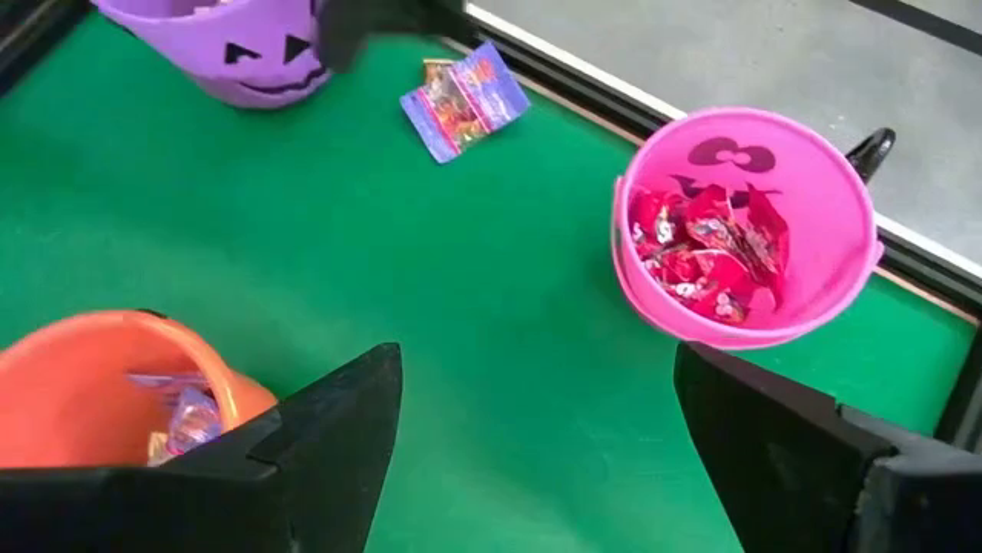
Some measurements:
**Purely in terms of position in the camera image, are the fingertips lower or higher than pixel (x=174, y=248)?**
lower

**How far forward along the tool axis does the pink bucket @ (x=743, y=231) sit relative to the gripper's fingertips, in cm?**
26.2 centimetres

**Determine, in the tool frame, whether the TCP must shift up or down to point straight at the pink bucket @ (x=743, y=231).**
down

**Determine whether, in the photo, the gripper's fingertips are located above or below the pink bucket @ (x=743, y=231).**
below

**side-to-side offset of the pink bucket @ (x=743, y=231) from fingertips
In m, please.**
0.170 metres to the right

